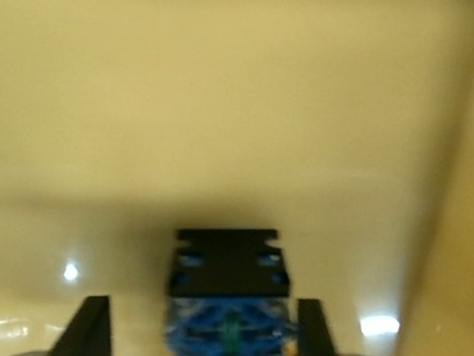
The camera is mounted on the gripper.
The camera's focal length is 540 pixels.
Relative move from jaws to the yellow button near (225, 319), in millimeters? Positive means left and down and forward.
(-6, -8, -11)
